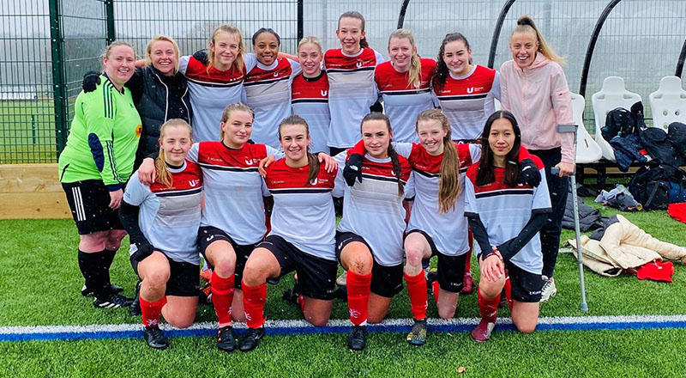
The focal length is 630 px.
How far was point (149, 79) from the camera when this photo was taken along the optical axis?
169 inches

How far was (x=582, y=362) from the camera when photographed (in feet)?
11.3

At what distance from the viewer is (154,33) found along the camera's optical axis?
7035 millimetres

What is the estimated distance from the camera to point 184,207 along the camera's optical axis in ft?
12.4

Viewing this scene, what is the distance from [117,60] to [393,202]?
6.43 feet

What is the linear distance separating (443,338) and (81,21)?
5292mm

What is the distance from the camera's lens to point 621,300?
14.4 ft

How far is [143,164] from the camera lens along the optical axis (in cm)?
367

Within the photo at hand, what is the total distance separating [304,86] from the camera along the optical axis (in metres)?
4.77

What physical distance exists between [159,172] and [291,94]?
4.76 ft

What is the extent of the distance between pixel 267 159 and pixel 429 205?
1039 millimetres

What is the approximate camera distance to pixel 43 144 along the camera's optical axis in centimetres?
722

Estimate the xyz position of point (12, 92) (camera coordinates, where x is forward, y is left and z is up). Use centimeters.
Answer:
(714, 373, 109)

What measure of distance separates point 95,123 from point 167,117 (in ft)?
1.77

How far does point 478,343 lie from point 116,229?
2.52 metres

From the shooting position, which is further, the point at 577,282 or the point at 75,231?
the point at 75,231

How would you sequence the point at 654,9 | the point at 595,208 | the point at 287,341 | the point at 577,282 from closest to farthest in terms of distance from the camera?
the point at 287,341, the point at 577,282, the point at 595,208, the point at 654,9

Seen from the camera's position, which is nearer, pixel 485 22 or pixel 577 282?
pixel 577 282

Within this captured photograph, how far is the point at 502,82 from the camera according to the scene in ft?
14.4

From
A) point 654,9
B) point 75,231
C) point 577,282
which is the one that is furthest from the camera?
point 654,9

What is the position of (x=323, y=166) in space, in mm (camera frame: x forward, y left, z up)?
(3871, 118, 139)

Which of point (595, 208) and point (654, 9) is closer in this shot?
point (595, 208)

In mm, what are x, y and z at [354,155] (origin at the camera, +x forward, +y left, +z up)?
(3744, -68, 195)
